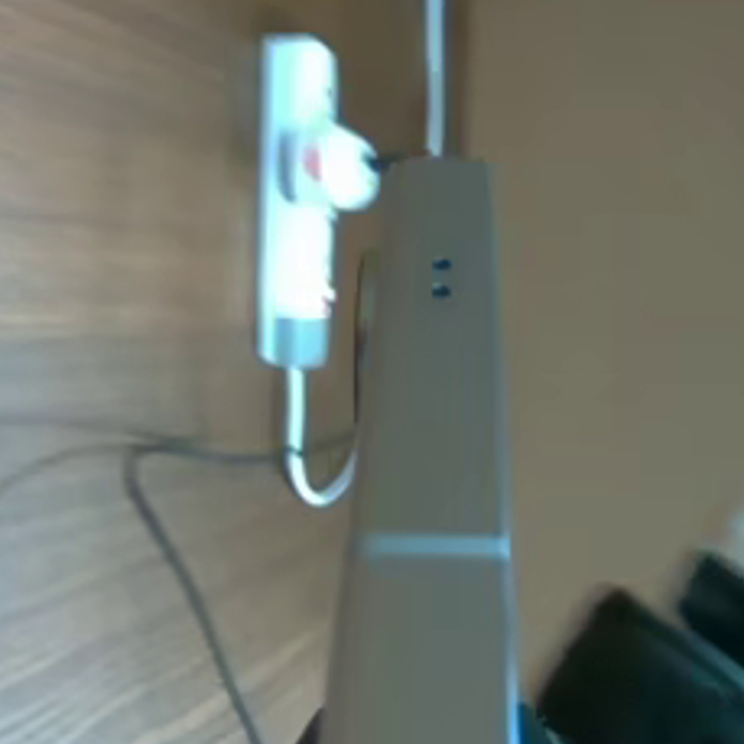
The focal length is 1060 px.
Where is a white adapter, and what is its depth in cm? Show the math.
Location: (320, 183)
Edges: (316, 40), (316, 365)
Size in pixels = 365 - 40 = 325 px
True size ≈ 20.4 cm
Distance = focal length * true size / size in pixels = 1060 * 20.4 / 325 = 66.5 cm
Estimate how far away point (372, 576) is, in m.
0.080
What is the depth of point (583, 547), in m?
1.065
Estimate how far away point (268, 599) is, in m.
0.697
